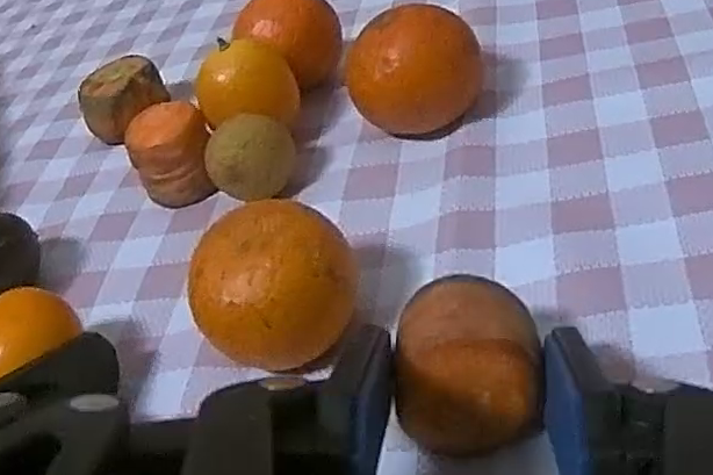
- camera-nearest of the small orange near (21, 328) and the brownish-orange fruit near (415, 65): The small orange
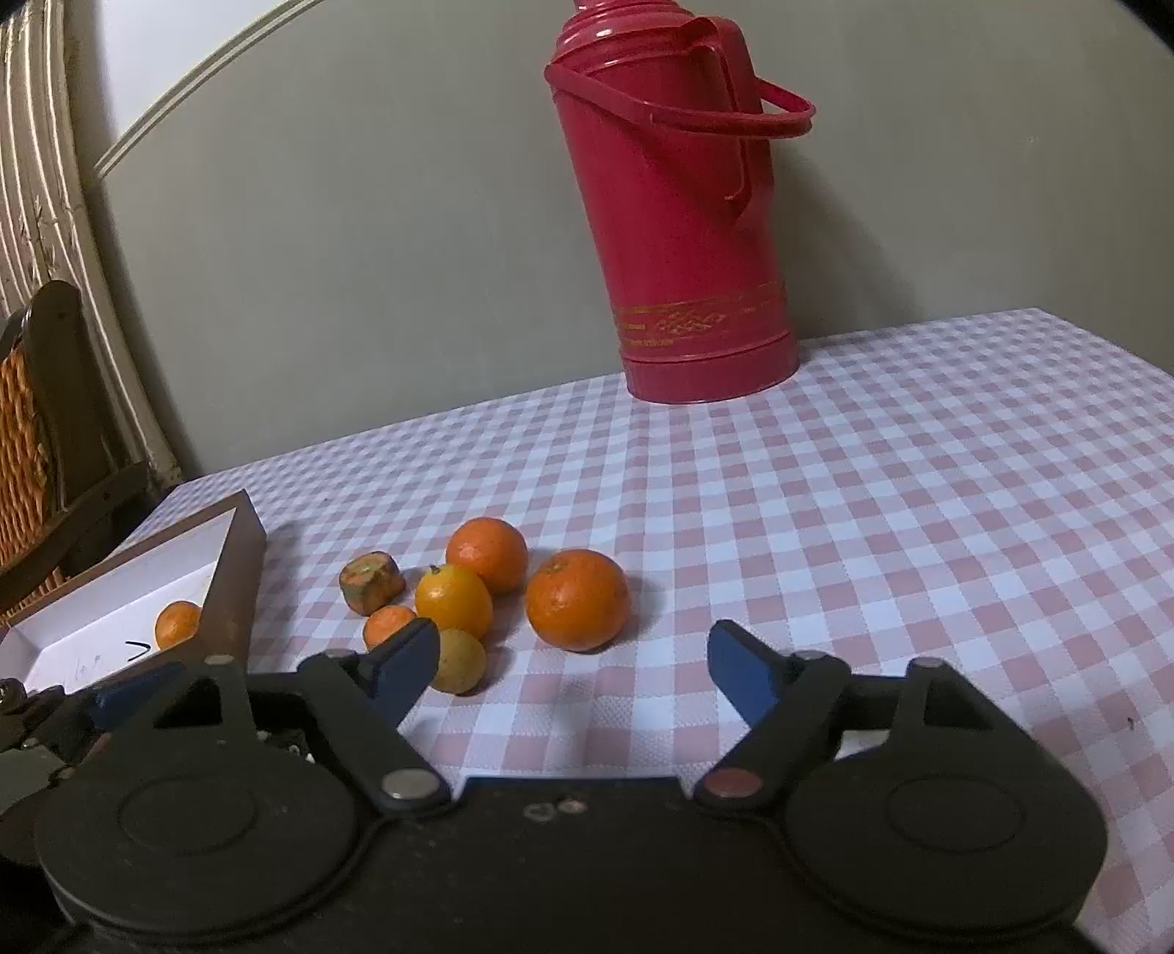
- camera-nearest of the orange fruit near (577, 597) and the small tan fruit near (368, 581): The orange fruit
